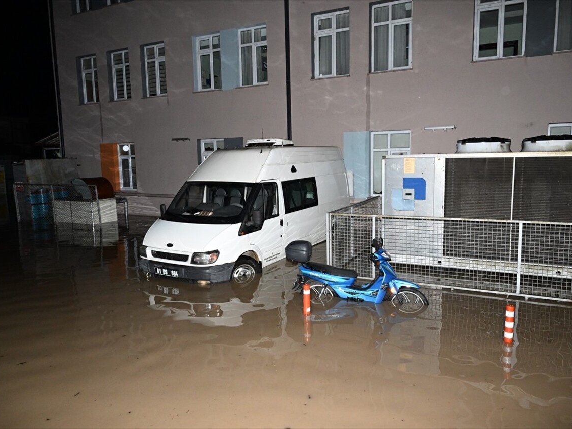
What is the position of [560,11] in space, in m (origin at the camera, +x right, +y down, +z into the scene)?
(6.39, -4.72, 10.13)

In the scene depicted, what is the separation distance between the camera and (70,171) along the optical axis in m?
19.0

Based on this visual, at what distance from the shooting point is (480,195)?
7829 millimetres

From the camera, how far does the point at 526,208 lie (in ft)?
24.5

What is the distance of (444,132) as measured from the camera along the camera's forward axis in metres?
11.5

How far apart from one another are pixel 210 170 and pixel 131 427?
18.8 feet

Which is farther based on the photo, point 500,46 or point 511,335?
point 500,46

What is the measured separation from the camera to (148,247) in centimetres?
783

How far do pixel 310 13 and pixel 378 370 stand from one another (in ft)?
37.3

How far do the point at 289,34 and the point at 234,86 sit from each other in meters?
2.59

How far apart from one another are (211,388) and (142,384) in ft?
2.40

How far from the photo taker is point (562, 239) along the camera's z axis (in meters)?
6.93

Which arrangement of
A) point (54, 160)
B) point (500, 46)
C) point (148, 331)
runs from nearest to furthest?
point (148, 331) → point (500, 46) → point (54, 160)

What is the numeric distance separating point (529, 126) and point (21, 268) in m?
12.0

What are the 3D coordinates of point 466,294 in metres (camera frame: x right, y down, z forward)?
(2.91, 1.29, 7.07)

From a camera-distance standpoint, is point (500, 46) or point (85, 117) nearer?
point (500, 46)

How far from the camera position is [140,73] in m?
17.0

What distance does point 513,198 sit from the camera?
7.55 metres

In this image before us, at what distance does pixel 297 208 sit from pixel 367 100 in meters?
5.04

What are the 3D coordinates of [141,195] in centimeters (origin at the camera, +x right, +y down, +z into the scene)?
(-564, -72, 1721)

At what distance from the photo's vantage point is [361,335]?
565cm

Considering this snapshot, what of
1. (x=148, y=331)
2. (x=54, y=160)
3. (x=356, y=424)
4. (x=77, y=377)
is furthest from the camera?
(x=54, y=160)

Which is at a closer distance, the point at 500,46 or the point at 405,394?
the point at 405,394
